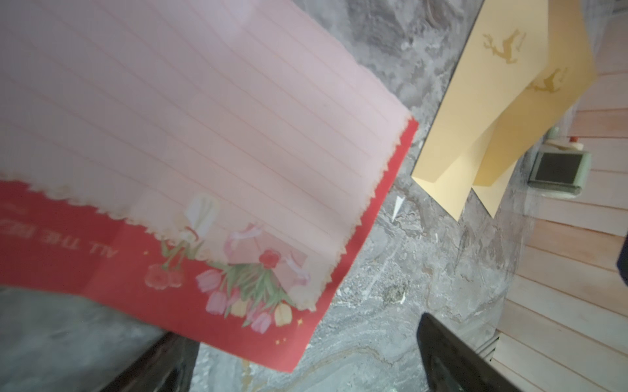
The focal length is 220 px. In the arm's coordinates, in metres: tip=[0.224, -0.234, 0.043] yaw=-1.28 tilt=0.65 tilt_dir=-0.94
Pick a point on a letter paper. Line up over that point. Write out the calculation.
Letter paper: at (210, 129)
Going straight down, the gripper lands at: (281, 293)
Gap right in the image: about -0.025 m
Gap up in the image: about 0.075 m
Image right, in the arm's axes = (cos(yaw), sin(yaw)) = (cos(-1.28), sin(-1.28)) = (0.287, -0.958)
Image up, in the arm's axes = (-sin(yaw), cos(yaw)) = (0.958, 0.287)
Move = gap right * image right + gap up * image up = -0.025 * (0.287, -0.958) + 0.075 * (0.958, 0.287) = (0.065, 0.045) m
Goal = tip + move = (0.224, -0.234) + (0.065, 0.045) = (0.289, -0.189) m
Length of the move = sqrt(0.065^2 + 0.045^2) = 0.079 m
Lined up to begin with (within 0.02 m)? 0.079 >= 0.02, so no
